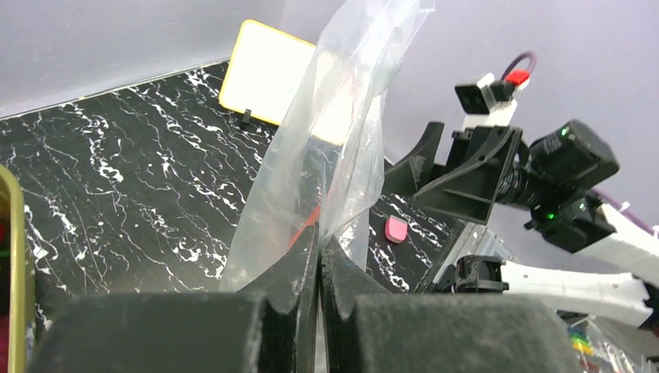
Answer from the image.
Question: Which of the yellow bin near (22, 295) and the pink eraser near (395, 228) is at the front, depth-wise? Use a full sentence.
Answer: Between the yellow bin near (22, 295) and the pink eraser near (395, 228), the lens is nearest to the yellow bin.

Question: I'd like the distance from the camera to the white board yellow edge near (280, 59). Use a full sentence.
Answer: The white board yellow edge near (280, 59) is at a depth of 76 centimetres.

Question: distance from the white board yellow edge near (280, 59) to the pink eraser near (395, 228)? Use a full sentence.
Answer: The distance from the white board yellow edge near (280, 59) to the pink eraser near (395, 228) is 46 centimetres.

